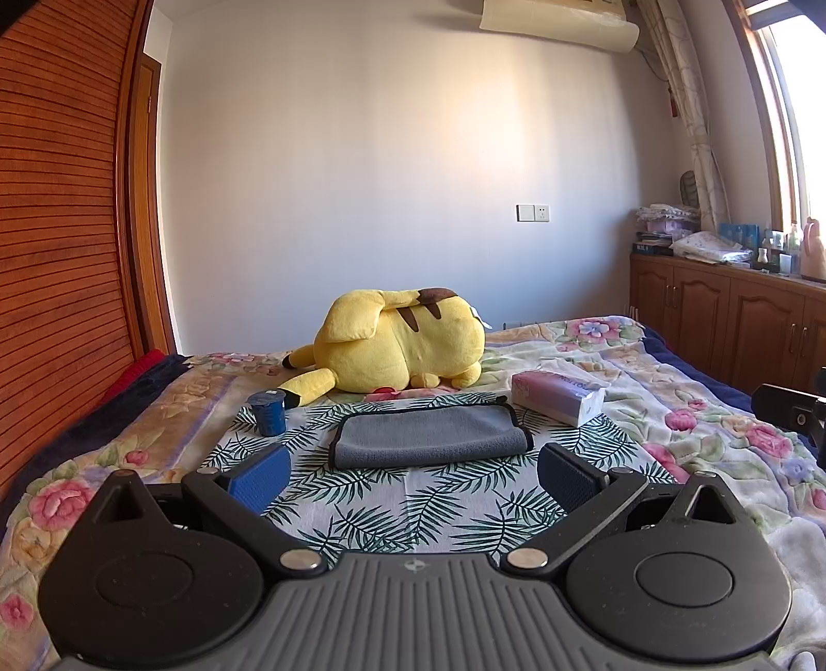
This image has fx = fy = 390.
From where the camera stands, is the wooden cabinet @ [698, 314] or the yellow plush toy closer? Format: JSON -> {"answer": "yellow plush toy"}
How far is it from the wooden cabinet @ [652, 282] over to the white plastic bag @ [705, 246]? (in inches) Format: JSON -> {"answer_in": 15.3}
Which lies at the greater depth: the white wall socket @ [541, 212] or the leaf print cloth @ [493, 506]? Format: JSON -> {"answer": "white wall socket"}
